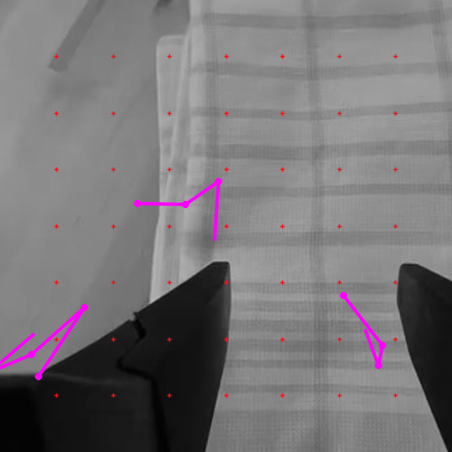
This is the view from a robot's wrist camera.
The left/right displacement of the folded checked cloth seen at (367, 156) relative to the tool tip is 3 cm to the right.
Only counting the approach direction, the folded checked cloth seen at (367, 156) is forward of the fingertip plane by 11 cm.
